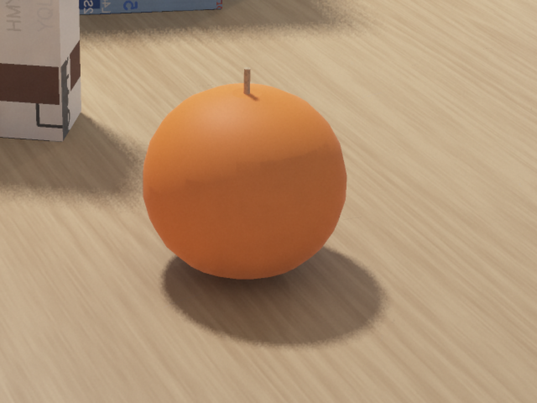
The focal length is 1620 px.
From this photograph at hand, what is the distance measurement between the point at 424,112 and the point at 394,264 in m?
0.169

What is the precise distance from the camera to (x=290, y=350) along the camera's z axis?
23.37 inches

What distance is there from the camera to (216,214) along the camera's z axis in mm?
602

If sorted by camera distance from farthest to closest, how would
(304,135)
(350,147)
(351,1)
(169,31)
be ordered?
(351,1), (169,31), (350,147), (304,135)

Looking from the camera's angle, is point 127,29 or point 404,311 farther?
point 127,29

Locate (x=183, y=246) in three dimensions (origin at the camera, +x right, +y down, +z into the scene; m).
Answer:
(-0.032, 0.017, 0.618)

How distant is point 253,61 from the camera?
871 mm

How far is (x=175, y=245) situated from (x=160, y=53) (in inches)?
10.87

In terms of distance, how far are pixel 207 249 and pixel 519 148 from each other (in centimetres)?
22.0

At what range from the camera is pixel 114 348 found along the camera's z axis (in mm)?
592

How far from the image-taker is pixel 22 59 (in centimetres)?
74.8

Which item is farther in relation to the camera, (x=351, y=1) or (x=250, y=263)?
(x=351, y=1)

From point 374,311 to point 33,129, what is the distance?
22.0 centimetres

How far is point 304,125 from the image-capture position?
615 millimetres

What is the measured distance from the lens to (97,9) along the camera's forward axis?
36.76 inches

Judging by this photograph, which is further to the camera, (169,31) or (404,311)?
(169,31)

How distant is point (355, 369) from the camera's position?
1.911ft

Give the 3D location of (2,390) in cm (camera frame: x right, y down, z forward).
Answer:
(-9.2, 6.6, 56.3)

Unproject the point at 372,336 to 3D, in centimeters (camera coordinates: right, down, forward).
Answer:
(3.9, 5.0, 60.5)

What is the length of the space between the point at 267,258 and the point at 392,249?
7.7 centimetres

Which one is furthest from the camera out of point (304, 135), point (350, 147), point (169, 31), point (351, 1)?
point (351, 1)

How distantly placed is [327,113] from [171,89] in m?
0.084

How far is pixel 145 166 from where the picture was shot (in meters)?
0.628
